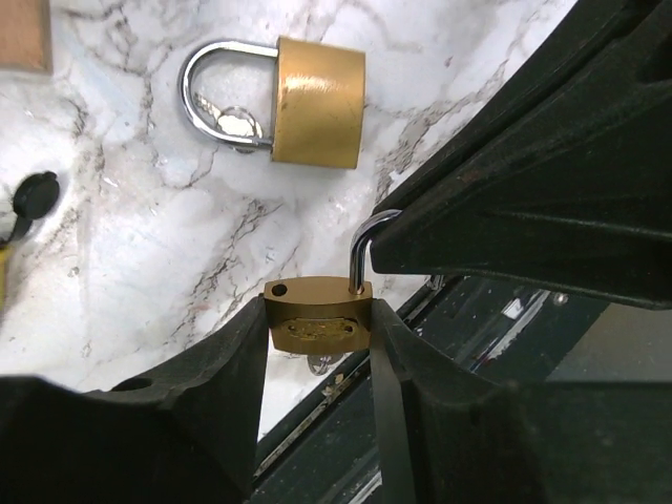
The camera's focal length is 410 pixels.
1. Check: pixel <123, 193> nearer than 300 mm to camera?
yes
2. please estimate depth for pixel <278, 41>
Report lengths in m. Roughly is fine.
0.22 m
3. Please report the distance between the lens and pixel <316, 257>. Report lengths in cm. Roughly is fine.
26 cm
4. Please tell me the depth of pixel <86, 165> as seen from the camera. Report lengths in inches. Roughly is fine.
8 in
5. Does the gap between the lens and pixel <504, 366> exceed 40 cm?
no
